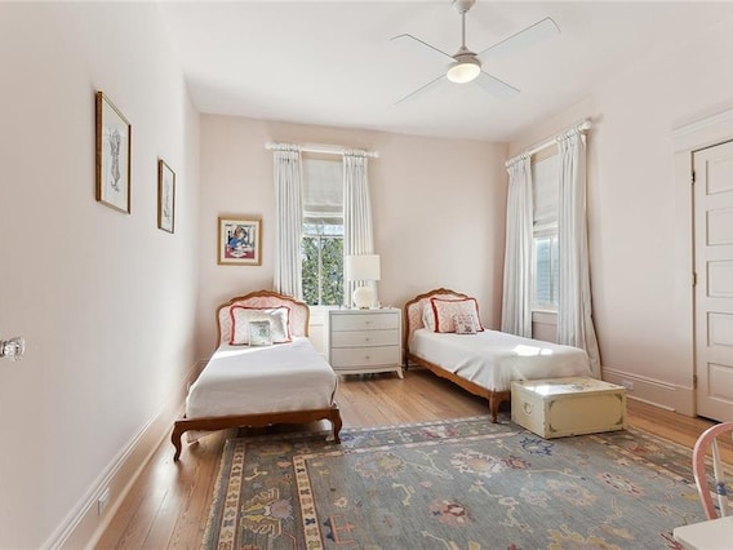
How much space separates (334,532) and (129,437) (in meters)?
1.33

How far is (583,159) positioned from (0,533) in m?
5.06

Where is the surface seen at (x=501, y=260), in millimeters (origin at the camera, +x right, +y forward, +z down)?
(1930, 5670, -211)

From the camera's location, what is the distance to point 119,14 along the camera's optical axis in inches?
85.1

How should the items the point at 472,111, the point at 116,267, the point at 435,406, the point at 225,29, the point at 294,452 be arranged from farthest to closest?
the point at 472,111 > the point at 435,406 > the point at 225,29 > the point at 294,452 > the point at 116,267

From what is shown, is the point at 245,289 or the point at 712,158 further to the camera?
the point at 245,289

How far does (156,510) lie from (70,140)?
70.1 inches

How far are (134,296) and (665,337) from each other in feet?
13.9

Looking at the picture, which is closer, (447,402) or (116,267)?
(116,267)

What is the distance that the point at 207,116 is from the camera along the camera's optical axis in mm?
4745

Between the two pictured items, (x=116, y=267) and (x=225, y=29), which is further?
(x=225, y=29)

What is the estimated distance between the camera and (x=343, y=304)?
5.11 m

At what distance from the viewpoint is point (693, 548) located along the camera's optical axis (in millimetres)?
739

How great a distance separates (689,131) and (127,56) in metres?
4.17

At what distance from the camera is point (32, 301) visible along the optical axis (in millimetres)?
1366

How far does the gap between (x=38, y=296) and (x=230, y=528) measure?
4.23 ft

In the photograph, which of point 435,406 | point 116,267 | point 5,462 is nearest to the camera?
point 5,462

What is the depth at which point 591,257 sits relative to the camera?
4273 mm

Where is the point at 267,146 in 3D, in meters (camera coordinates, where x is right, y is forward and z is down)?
(-1.20, 4.83, -1.57)

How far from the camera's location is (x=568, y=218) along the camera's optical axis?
14.3 feet

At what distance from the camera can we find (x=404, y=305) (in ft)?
17.3

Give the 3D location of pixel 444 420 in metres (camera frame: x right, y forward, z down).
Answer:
(0.65, 3.28, 1.20)

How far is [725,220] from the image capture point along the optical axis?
306 centimetres
